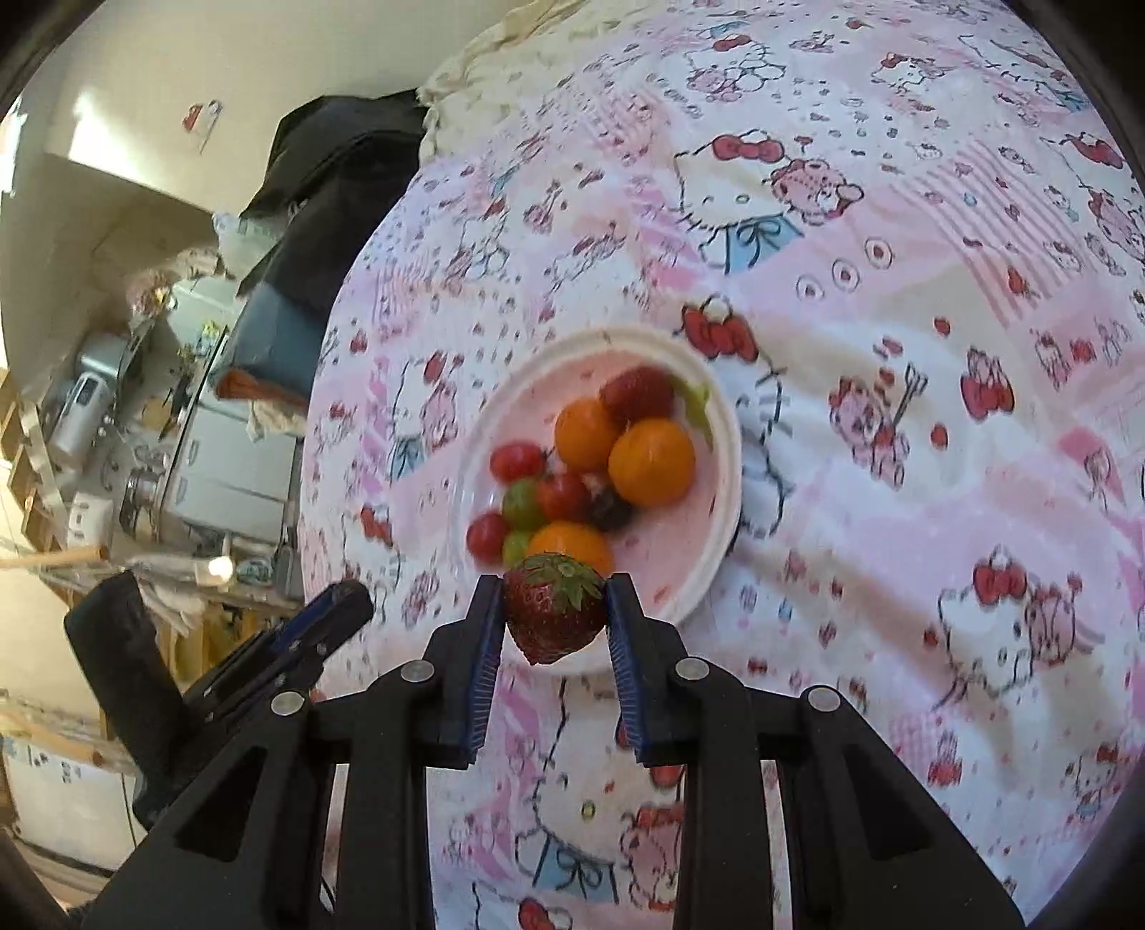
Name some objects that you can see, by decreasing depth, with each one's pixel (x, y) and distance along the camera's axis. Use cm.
- black bag: [348, 161]; 79.1 cm
- red cherry tomato: [511, 462]; 27.6 cm
- red cherry tomato: [486, 536]; 26.5 cm
- green grape: [522, 508]; 25.7 cm
- green grape: [515, 545]; 24.9 cm
- red cherry tomato: [565, 496]; 23.4 cm
- orange tangerine: [585, 434]; 23.0 cm
- dark purple fruit: [608, 512]; 22.4 cm
- orange tangerine: [584, 544]; 21.5 cm
- white plate: [673, 555]; 20.7 cm
- orange tangerine: [653, 464]; 19.9 cm

